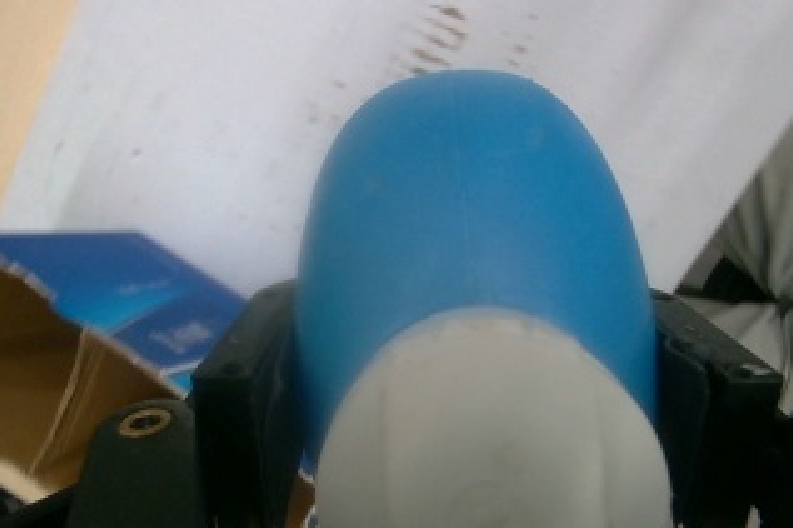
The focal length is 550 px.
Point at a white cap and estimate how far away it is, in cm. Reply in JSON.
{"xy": [494, 476], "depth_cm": 5.7}
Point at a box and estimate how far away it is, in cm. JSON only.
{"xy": [51, 356], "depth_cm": 40.0}
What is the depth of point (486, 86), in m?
0.097
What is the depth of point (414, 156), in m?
0.088
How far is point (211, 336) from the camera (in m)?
0.348
